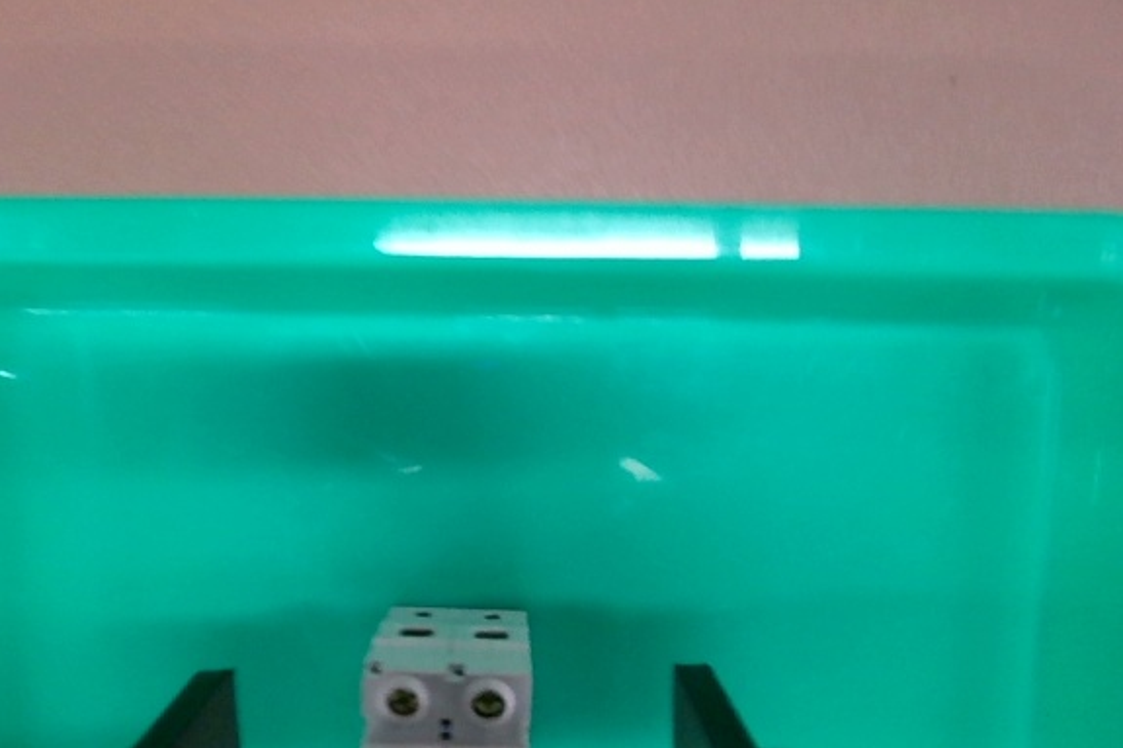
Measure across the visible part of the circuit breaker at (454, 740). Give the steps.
Physical size ≈ 3.5 cm
Edges: (362, 740), (528, 740)
Apparent size = 528 - 362 = 166 px
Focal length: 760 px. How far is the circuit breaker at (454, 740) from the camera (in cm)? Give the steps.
Depth = focal length · physical size / apparent size = 760 · 3.5 / 166 = 16.0 cm
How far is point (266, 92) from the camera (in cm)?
19.0
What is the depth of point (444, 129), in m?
0.191
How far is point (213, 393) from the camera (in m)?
0.198
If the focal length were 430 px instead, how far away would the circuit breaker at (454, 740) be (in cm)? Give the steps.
Depth = focal length · physical size / apparent size = 430 · 3.5 / 166 = 9.1 cm
